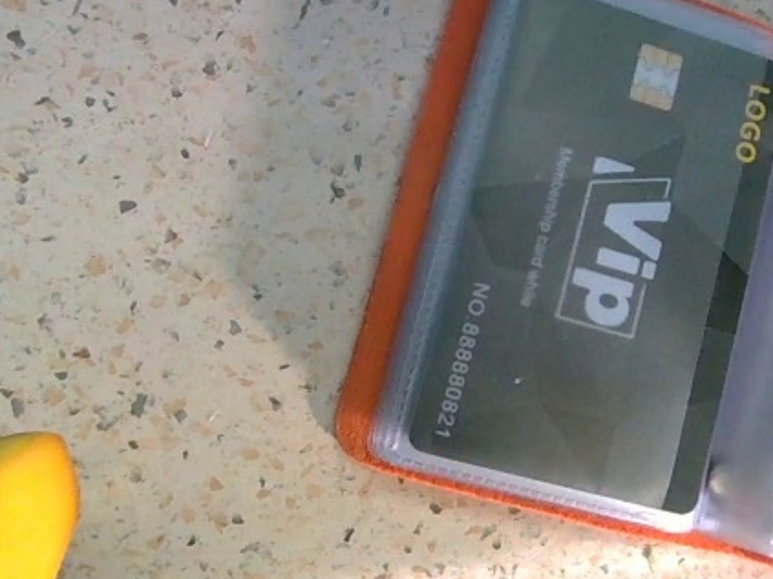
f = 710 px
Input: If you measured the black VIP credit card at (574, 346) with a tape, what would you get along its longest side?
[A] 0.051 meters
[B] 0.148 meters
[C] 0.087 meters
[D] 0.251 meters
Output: [C]
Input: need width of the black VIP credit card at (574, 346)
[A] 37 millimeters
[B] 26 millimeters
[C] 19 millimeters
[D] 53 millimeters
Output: [D]
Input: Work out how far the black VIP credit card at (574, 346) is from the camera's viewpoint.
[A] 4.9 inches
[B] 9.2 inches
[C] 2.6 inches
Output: [A]
